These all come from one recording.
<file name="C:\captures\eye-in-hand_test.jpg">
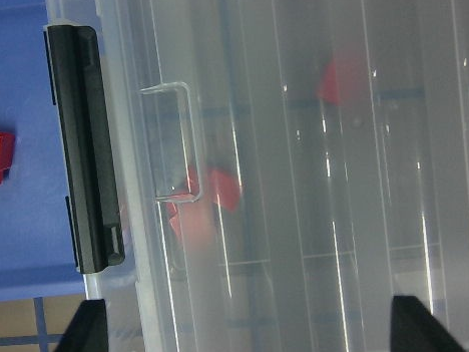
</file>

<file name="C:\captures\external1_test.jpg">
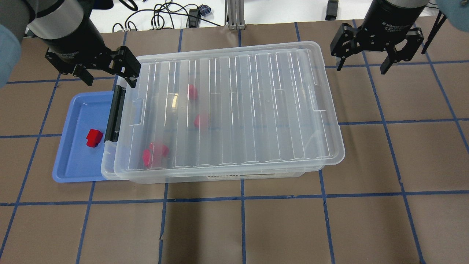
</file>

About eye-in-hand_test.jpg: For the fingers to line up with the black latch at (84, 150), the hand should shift ten centimetres left.
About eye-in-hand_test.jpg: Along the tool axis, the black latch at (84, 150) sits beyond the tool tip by seventeen centimetres.
